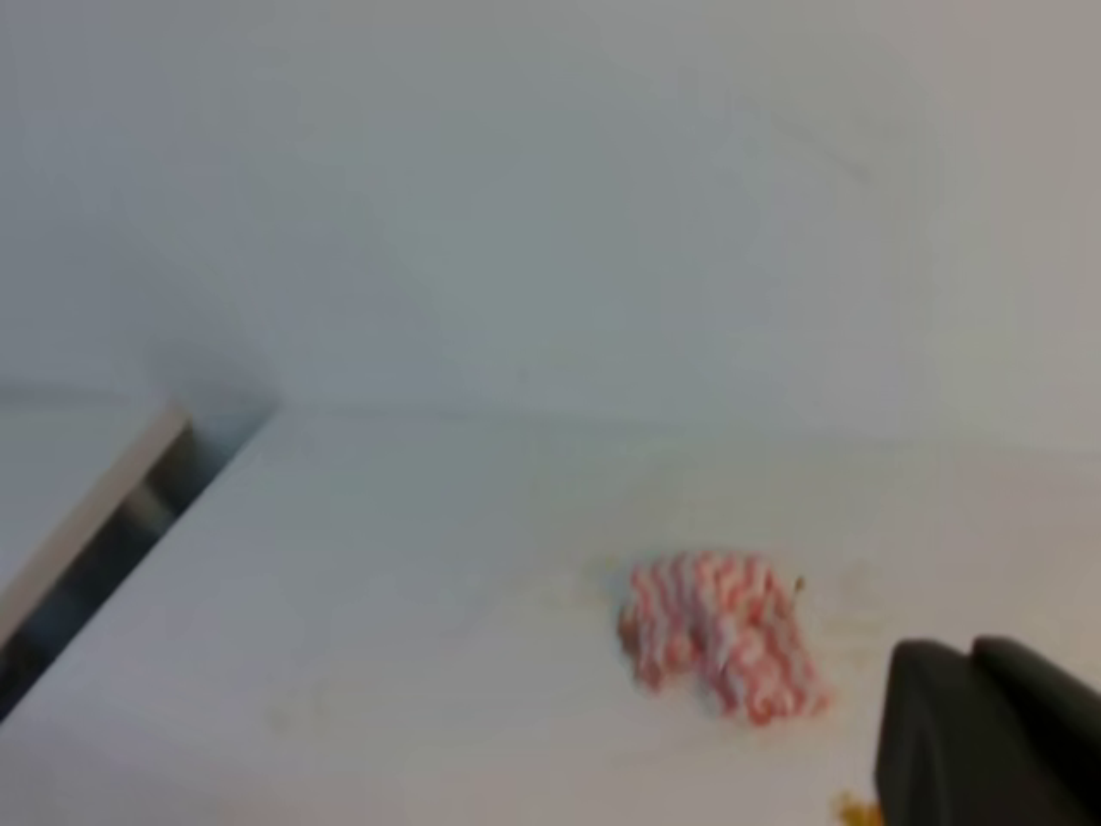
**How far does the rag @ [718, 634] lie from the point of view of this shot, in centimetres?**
53.8 centimetres

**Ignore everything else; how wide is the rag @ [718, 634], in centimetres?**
9.2 centimetres

